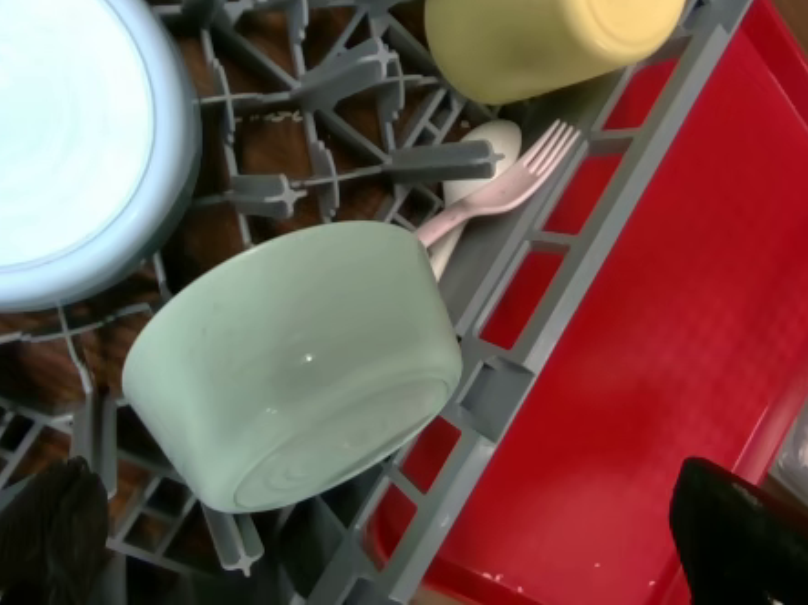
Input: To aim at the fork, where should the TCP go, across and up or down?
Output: 6.5 cm to the right / 0.6 cm up.
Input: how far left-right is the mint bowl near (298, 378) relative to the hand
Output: 2.5 cm to the left.
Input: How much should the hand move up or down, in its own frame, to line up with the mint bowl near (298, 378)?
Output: 2.7 cm down.
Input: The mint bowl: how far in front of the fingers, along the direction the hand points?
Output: 6.8 cm.
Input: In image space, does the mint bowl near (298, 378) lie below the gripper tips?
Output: No.
